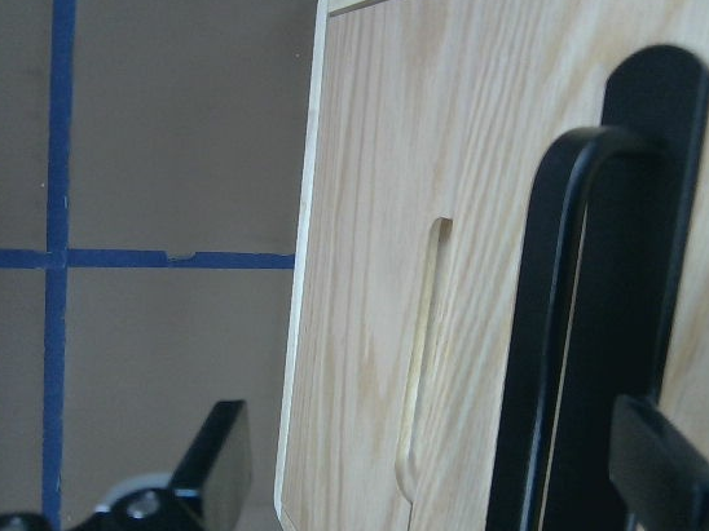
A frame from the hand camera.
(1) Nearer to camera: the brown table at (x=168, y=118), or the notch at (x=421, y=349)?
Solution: The notch.
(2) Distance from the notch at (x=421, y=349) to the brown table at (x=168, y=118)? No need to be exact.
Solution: About 19 cm, straight-line.
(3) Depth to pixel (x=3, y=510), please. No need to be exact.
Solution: 34 cm.
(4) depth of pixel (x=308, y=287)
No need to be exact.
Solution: It's about 36 cm away.
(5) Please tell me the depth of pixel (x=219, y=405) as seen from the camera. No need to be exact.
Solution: I'd say 14 cm.
